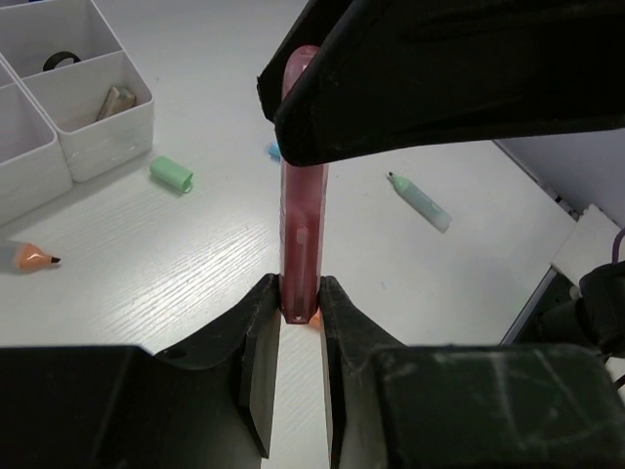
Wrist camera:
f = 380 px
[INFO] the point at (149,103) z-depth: 361 millimetres.
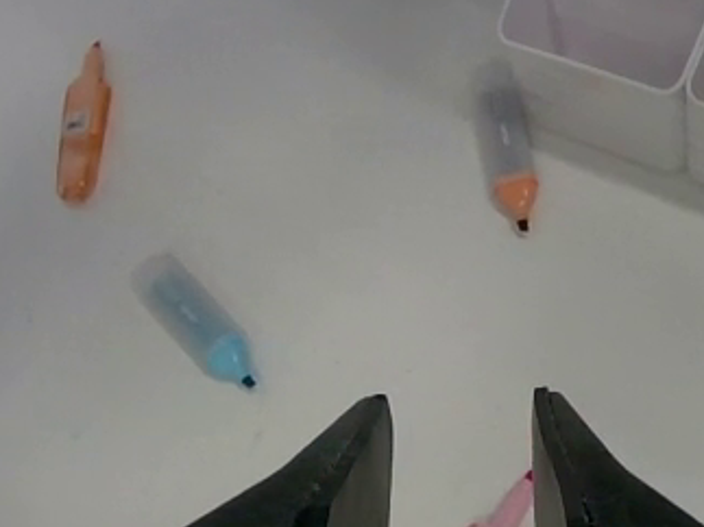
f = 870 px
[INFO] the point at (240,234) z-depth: 494 millimetres.
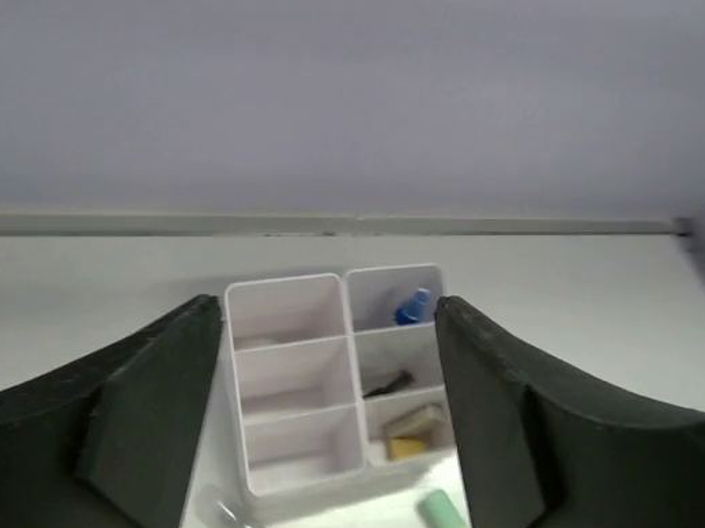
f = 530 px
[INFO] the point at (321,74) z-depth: 491 millimetres.
